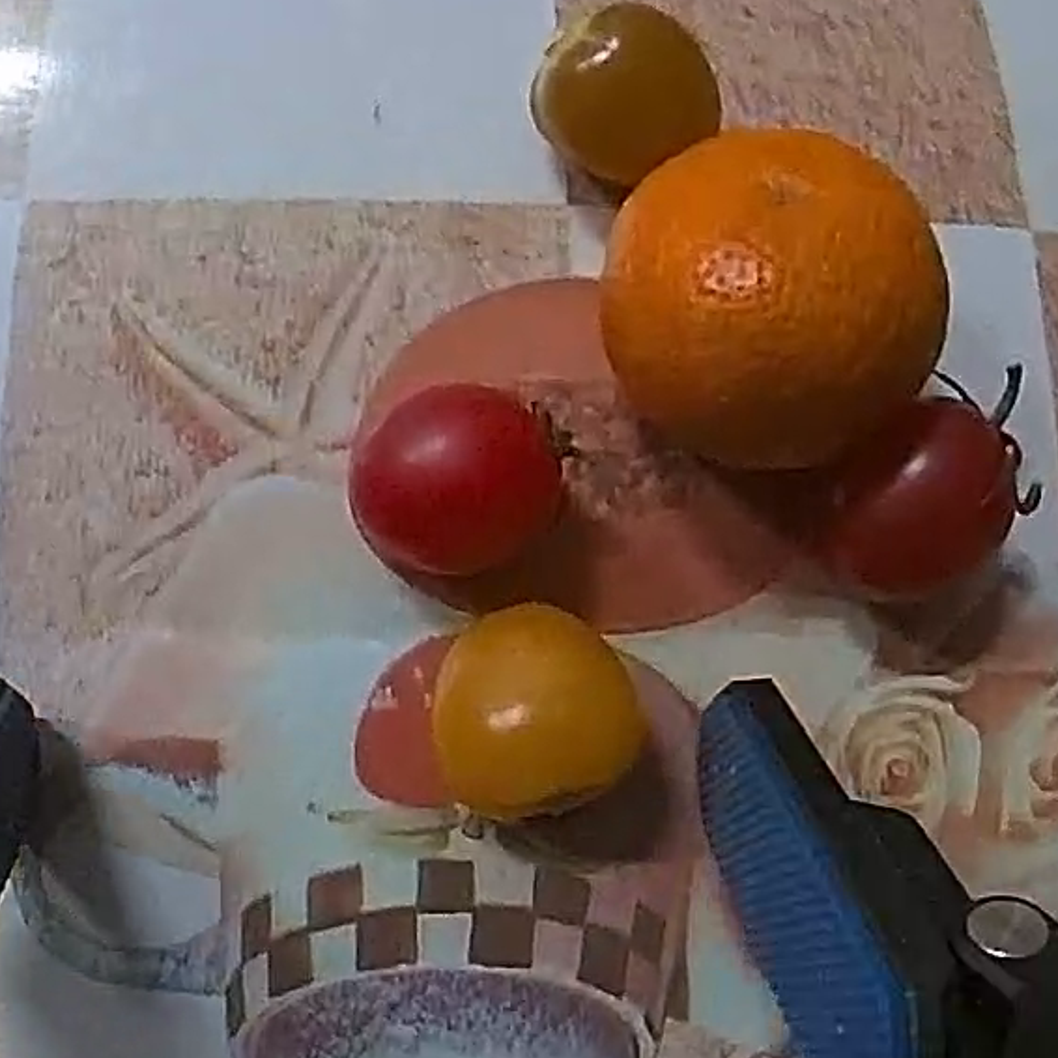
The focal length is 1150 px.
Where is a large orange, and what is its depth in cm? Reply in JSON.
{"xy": [774, 275], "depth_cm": 10.4}
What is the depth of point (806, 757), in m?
0.099
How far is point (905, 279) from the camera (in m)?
0.104
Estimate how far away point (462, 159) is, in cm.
13.8
